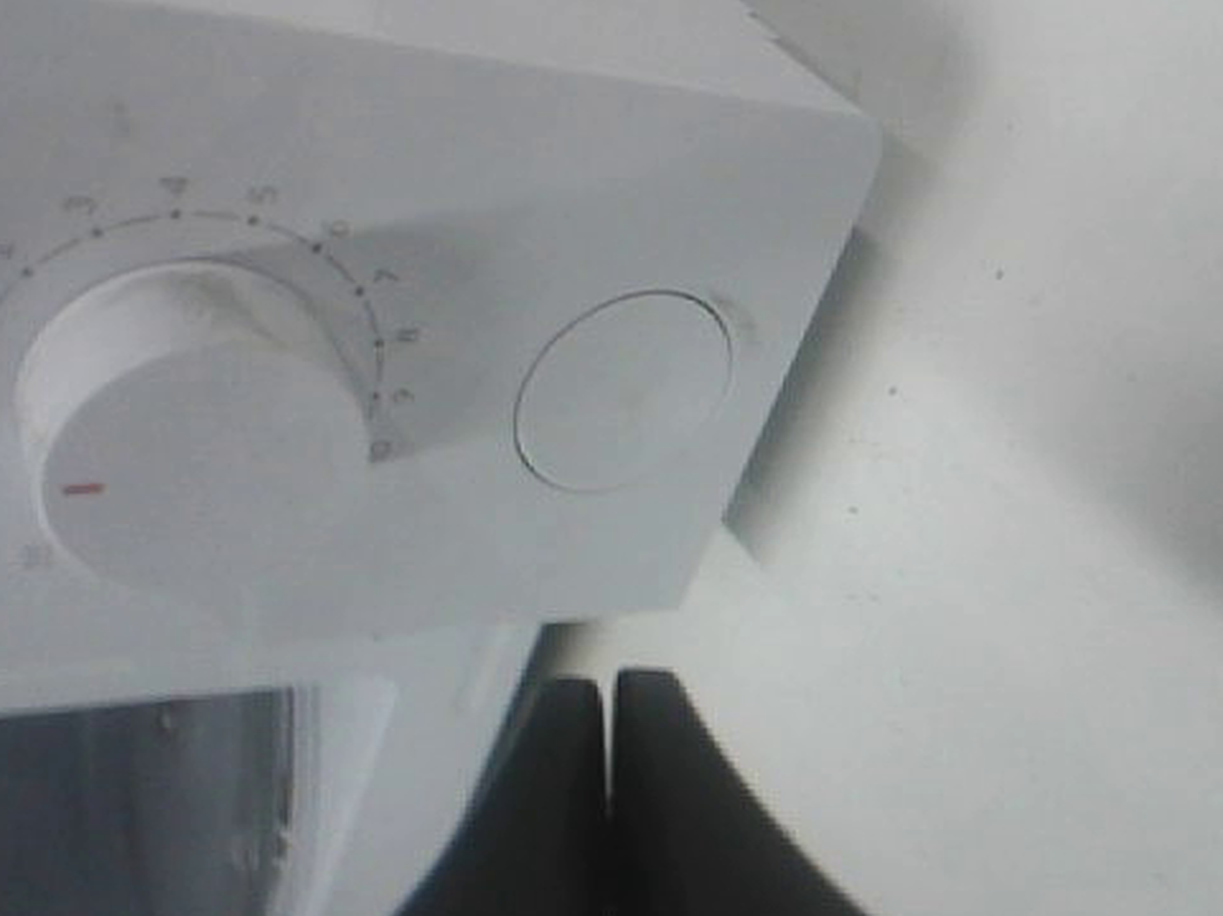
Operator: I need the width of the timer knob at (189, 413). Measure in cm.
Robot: 3.5 cm
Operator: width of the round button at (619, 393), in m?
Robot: 0.034 m
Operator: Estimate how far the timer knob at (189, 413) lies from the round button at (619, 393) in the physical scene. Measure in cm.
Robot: 6.5 cm
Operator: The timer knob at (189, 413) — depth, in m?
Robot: 0.136 m
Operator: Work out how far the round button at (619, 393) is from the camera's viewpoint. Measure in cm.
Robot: 18.1 cm
